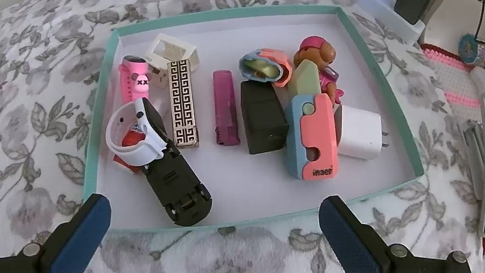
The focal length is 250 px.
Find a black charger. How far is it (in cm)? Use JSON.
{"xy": [264, 122], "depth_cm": 18.5}
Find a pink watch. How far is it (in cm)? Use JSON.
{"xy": [135, 81], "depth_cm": 20.9}
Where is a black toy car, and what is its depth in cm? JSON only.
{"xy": [178, 188], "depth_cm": 18.2}
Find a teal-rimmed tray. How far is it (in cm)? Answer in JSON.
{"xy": [389, 96], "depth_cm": 21.0}
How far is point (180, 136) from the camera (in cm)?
21.1
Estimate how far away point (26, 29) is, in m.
0.377
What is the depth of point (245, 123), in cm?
21.1
